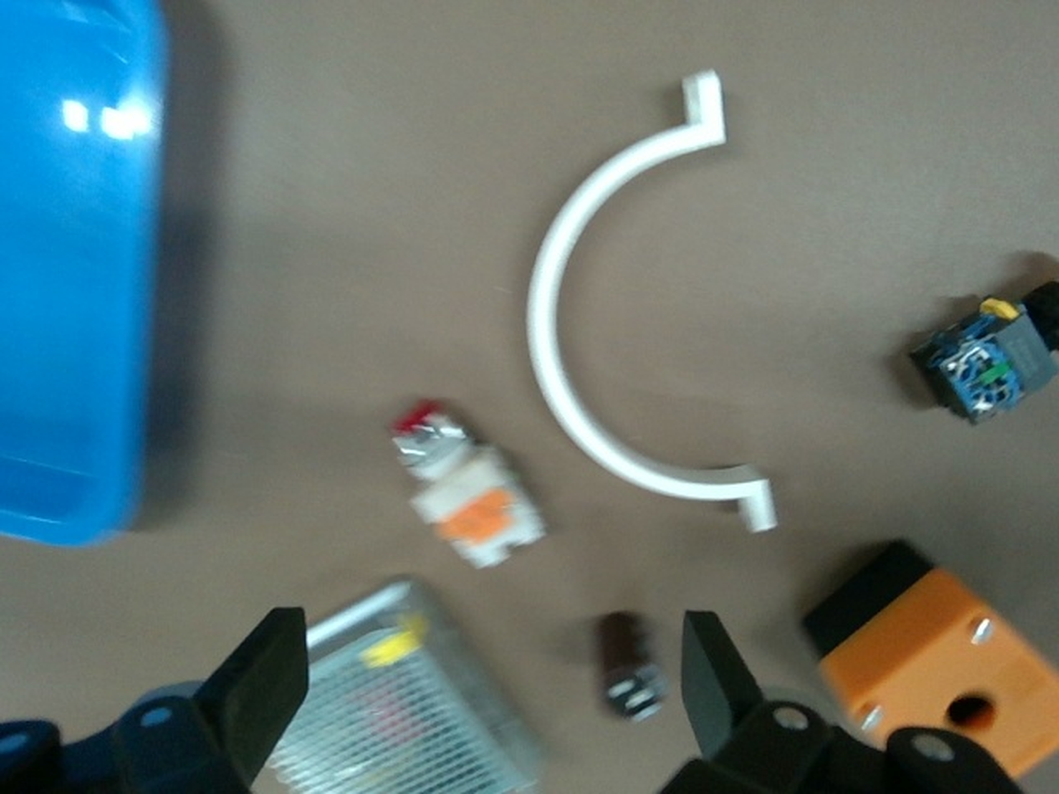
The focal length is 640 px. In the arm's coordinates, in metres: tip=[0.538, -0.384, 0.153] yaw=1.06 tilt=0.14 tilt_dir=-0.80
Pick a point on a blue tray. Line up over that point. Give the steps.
Blue tray: at (83, 62)
Going straight down, the gripper lands at: (526, 461)
Gap right in the image ≈ -0.187 m
Gap up in the image ≈ 0.184 m
Image right, in the arm's axes = (cos(yaw), sin(yaw)) = (cos(1.06), sin(1.06)) = (0.489, 0.872)
Image up, in the arm's axes = (-sin(yaw), cos(yaw)) = (-0.872, 0.489)
Move = gap right × image right + gap up × image up = -0.187 × (0.489, 0.872) + 0.184 × (-0.872, 0.489) = (-0.252, -0.073) m
Goal = tip + move = (0.538, -0.384) + (-0.252, -0.073) = (0.286, -0.457) m
Distance to move = √((-0.252)² + (-0.073)²) = 0.262 m
Lined up before moving (within 0.02 m)? 0.262 ≥ 0.02, so no
